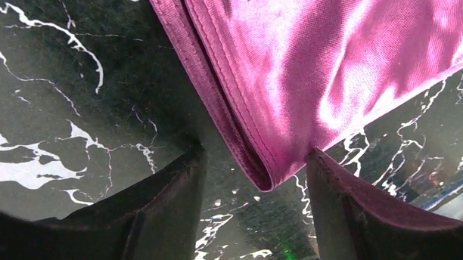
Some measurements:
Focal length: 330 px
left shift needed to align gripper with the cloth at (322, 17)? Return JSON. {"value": false}
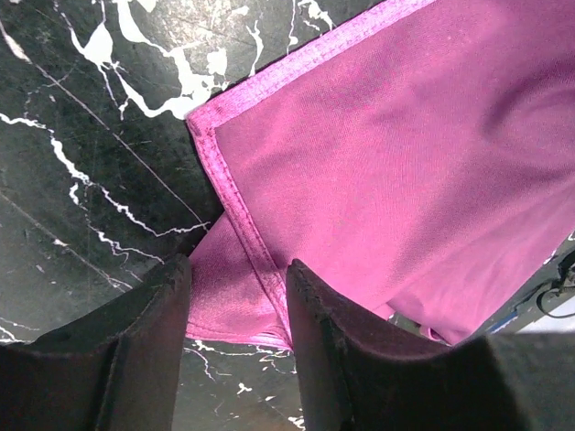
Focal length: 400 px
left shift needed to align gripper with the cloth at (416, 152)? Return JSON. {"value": false}
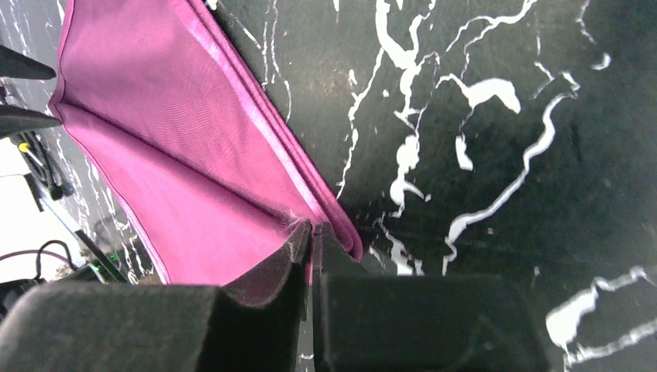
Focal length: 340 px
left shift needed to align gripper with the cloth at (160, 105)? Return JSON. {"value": true}
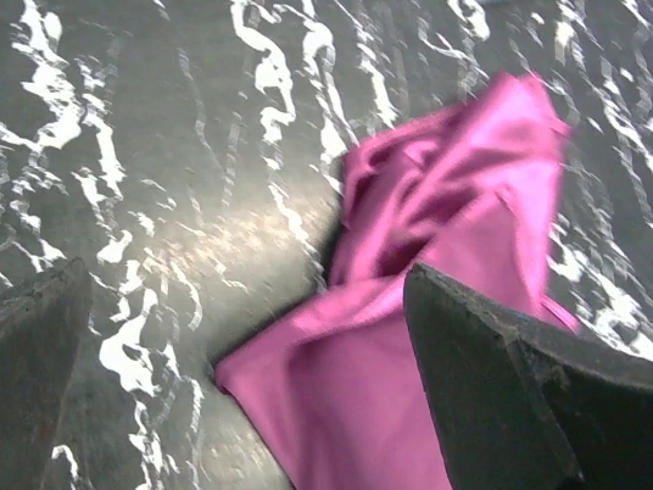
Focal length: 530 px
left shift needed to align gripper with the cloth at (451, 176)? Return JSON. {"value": false}
